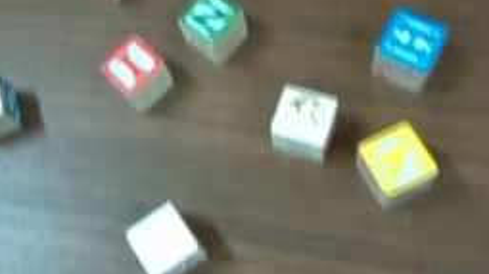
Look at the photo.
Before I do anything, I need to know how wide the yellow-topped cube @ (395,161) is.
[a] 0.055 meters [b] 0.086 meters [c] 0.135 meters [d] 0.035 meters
d
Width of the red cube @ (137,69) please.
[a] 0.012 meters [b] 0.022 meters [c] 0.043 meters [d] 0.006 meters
c
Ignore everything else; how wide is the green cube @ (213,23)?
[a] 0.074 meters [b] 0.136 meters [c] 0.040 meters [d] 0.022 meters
c
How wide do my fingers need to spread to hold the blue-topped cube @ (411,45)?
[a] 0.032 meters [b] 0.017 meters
a
